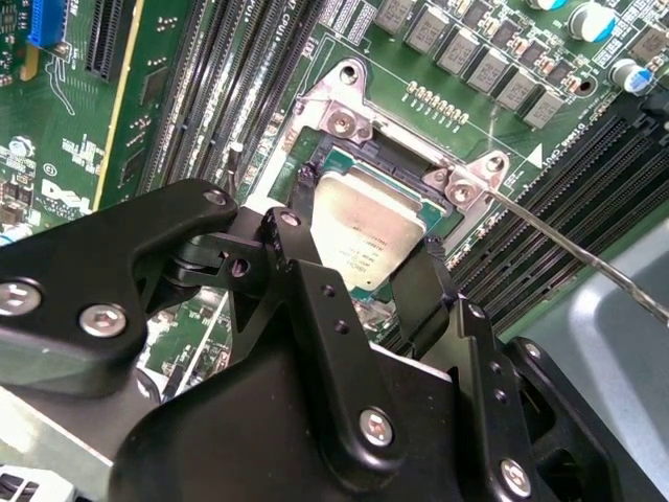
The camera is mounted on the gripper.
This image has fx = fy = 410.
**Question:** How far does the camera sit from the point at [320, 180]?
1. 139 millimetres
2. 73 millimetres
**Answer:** 1. 139 millimetres

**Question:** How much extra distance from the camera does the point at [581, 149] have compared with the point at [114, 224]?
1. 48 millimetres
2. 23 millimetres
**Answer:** 1. 48 millimetres

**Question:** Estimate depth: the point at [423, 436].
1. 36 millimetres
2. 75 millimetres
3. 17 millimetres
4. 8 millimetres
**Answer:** 2. 75 millimetres

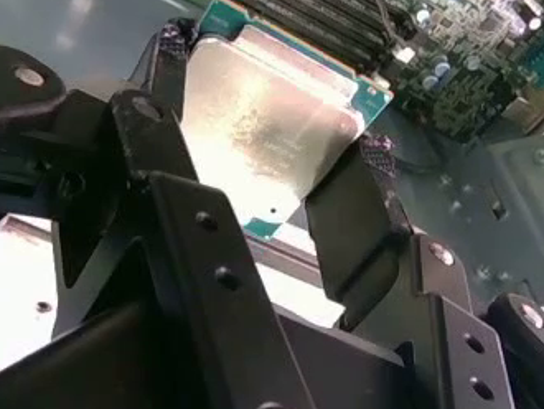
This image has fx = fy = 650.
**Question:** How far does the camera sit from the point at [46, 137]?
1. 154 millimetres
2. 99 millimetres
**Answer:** 2. 99 millimetres

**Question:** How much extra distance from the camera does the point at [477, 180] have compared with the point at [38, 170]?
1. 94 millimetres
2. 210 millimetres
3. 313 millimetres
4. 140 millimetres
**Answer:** 2. 210 millimetres

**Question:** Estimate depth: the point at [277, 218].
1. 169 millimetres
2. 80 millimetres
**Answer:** 1. 169 millimetres

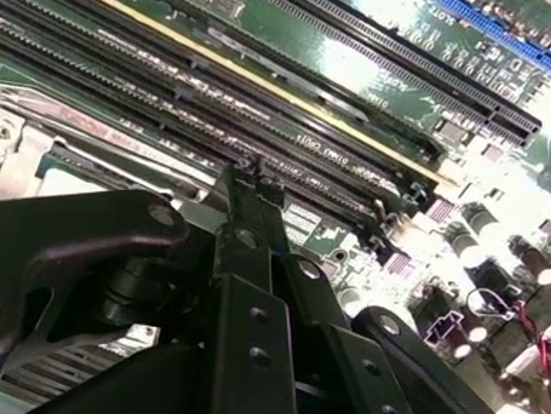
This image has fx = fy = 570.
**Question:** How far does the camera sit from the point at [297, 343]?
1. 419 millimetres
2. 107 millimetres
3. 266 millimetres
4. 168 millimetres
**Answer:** 2. 107 millimetres

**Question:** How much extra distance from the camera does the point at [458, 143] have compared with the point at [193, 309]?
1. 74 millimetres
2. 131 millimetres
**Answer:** 1. 74 millimetres

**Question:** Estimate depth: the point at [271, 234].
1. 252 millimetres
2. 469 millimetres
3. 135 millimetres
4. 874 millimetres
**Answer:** 3. 135 millimetres

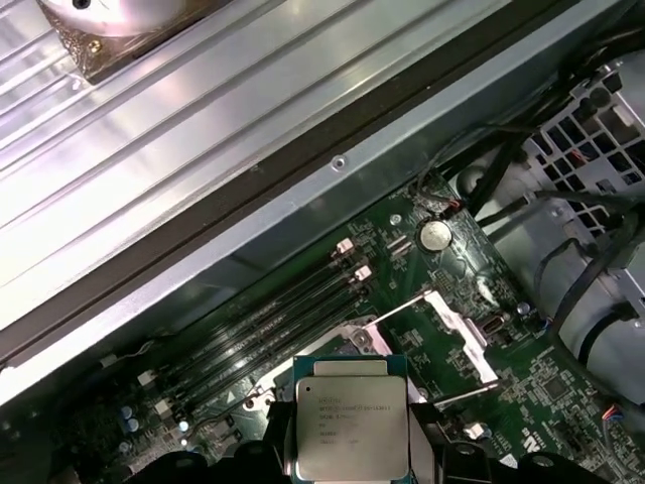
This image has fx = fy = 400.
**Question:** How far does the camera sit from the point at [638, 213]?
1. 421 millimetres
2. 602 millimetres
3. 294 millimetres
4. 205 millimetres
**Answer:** 4. 205 millimetres

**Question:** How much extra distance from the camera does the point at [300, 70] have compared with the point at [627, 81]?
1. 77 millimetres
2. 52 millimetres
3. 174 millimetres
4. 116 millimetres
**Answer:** 4. 116 millimetres

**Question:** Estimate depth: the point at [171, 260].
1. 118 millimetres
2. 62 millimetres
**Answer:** 1. 118 millimetres

